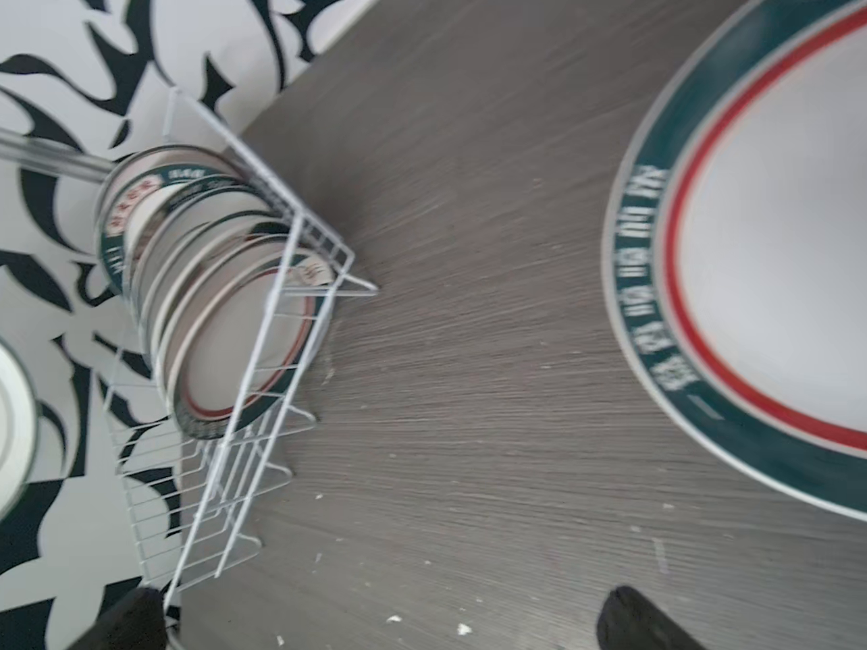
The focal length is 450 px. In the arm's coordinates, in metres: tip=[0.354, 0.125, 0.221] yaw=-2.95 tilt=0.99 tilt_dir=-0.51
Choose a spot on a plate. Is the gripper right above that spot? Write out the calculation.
Plate: at (835, 229)
Where the gripper would land: (703, 492)
Offset right in the image: about 0.057 m
Offset up in the image: about 0.106 m
Image right, in the arm's axes = (cos(yaw), sin(yaw)) = (cos(-2.95), sin(-2.95)) = (-0.982, -0.190)
Image up, in the arm's axes = (-sin(yaw), cos(yaw)) = (0.190, -0.982)
Move = offset right * image right + offset up * image up = 0.057 * (-0.982, -0.190) + 0.106 * (0.190, -0.982) = (-0.036, -0.115) m
New position = tip + move = (0.354, 0.125) + (-0.036, -0.115) = (0.318, 0.010) m
Distance to move = sqrt((-0.036)^2 + (-0.115)^2) = 0.121 m
Lined up (within 0.02 m)? 0.121 >= 0.02, so no
